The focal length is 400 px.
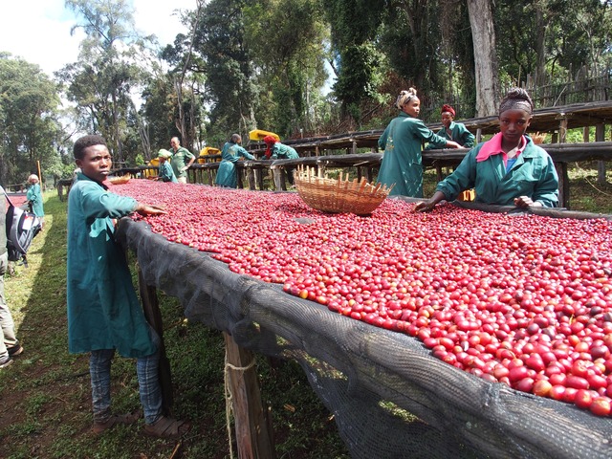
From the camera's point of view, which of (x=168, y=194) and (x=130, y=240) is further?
(x=168, y=194)

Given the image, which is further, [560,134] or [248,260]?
[560,134]

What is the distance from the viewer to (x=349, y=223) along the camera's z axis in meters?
2.62

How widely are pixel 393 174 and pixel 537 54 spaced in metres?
22.3

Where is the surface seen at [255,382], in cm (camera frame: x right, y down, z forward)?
(-26, 78, 202)

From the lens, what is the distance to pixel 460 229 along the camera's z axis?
7.41 ft

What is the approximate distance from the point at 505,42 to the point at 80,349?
3008 cm

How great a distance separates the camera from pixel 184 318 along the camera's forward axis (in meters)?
4.72

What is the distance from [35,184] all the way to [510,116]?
32.8 ft

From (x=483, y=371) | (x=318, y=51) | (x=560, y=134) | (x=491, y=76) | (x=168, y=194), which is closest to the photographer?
(x=483, y=371)

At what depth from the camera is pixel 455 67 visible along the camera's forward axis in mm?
20984

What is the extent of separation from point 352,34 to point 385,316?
2010 cm

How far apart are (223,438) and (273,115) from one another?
24.5 m

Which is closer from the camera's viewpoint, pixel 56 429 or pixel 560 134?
pixel 56 429

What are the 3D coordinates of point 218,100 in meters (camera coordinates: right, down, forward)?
(-6.39, -9.39, 28.94)

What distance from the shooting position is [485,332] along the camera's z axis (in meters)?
1.06

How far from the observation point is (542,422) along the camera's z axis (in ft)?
2.27

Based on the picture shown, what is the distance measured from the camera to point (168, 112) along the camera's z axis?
3494cm

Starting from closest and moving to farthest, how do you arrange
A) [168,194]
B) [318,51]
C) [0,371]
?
[0,371]
[168,194]
[318,51]

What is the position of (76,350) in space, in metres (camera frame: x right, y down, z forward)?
(-1.56, 0.82, 2.70)

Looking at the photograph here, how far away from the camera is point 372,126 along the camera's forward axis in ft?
62.6

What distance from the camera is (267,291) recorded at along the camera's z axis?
4.54ft

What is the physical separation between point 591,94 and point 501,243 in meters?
15.1
